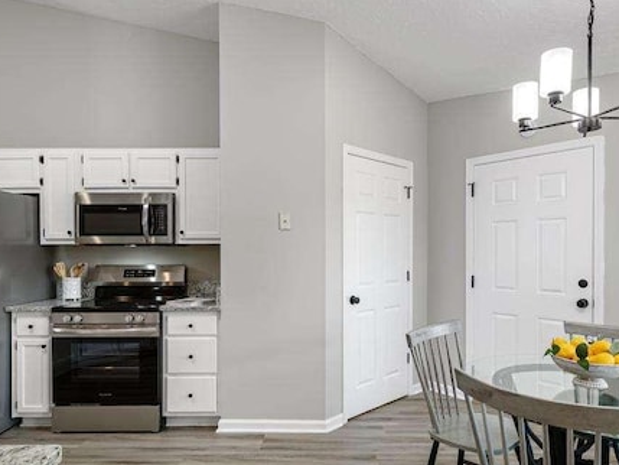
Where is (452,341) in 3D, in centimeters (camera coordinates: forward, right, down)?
(424, 128, 97)

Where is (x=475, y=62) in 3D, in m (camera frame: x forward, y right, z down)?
(3.68, 1.27, -1.29)

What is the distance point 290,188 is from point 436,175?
166 cm

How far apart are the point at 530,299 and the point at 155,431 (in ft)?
9.98

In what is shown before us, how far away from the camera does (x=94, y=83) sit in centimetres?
427

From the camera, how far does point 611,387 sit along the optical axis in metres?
1.99

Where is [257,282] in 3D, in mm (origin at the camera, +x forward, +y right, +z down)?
(3451, -367, 358)

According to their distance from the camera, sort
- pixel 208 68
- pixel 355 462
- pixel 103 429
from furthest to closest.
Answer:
pixel 208 68, pixel 103 429, pixel 355 462

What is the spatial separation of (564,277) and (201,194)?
2.89 m

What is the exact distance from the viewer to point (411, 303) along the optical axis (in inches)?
169

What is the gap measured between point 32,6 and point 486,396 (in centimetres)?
475

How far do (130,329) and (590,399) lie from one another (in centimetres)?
289

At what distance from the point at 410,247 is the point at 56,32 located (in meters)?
3.58

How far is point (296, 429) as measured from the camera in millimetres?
3379

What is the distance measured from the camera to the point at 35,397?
3.54 meters

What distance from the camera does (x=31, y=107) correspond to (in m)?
4.28

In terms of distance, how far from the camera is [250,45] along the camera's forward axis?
11.5ft

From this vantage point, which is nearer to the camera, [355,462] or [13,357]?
[355,462]

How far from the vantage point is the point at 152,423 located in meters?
3.44

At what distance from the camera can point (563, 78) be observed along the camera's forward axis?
191 cm

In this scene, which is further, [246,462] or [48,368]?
[48,368]

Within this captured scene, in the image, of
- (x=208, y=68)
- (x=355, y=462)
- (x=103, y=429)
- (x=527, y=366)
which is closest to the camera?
(x=527, y=366)
